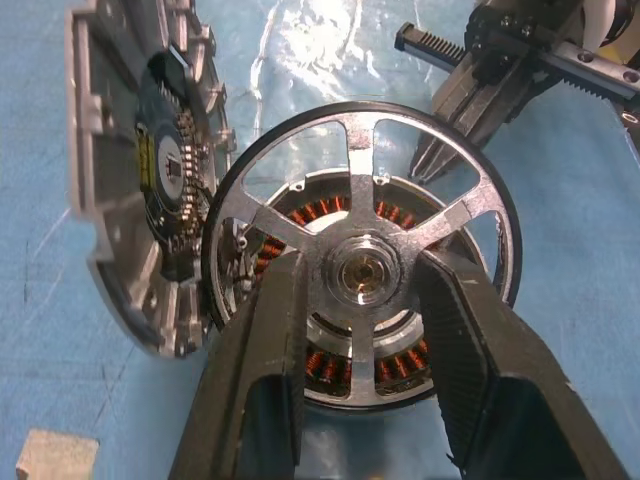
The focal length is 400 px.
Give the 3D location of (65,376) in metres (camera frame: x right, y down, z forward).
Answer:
(-0.094, 0.050, 0.143)

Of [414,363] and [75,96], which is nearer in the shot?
[75,96]

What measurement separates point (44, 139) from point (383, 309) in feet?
0.650

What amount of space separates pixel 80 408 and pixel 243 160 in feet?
0.361

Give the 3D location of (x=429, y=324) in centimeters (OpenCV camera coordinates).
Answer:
(2.3, 1.8, 8.4)

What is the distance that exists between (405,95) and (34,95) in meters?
0.213

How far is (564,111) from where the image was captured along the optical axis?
0.835 ft

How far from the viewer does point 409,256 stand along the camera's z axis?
0.096m

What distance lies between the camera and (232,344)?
0.065 metres

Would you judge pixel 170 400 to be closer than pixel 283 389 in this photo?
No

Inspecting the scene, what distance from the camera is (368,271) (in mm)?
97

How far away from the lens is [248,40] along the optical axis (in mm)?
258

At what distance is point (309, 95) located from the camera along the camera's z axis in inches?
9.30

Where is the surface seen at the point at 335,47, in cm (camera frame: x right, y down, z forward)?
(1.0, -13.1, 26.4)

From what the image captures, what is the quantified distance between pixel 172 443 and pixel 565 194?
8.92 inches

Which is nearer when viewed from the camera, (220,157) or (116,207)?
(116,207)

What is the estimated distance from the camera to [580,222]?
0.208 metres

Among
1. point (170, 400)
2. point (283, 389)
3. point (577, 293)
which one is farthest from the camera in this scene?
point (577, 293)

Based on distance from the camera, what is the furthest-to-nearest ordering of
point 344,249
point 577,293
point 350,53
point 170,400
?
point 350,53 > point 577,293 > point 170,400 > point 344,249

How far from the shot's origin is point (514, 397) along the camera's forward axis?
59mm

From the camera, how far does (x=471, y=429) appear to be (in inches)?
2.56

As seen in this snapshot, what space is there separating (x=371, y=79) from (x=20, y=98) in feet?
0.659

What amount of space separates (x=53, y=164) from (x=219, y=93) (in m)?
0.116
